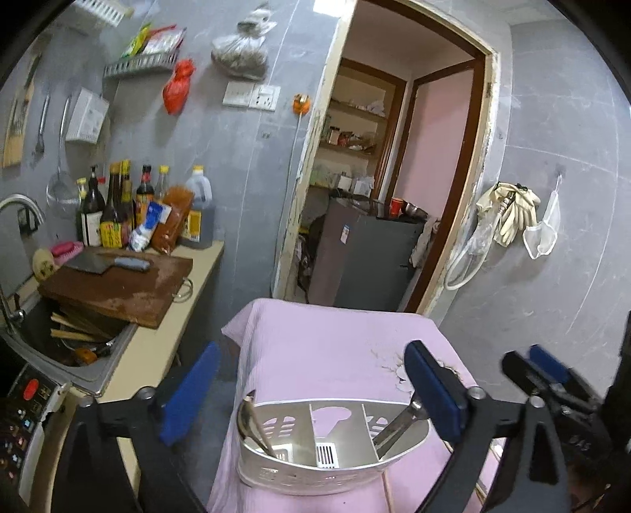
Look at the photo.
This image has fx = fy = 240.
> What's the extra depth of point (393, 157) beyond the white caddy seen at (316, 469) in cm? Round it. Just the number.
168
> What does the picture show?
A kitchen with grey walls, a cluttered counter and sink, a pink-covered table holding a white utensil caddy, and an open doorway to another room.
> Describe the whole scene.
A kitchen counter with a sink, bottles and a cutting board runs along the left, below utensils and bags hung on a grey wall. A table with a pink cover stands in front, holding a white divided caddy with metal utensils. A doorway behind it opens onto a room with shelves and a dark grey appliance, and black and blue gripper parts show at the lower edges.
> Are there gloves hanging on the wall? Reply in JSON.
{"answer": "yes"}
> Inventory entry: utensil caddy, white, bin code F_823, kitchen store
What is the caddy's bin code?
F_823
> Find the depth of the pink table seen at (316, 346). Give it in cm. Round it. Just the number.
45
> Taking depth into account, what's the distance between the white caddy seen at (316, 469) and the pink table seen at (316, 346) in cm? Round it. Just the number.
31
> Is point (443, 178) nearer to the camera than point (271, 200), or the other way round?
point (271, 200)
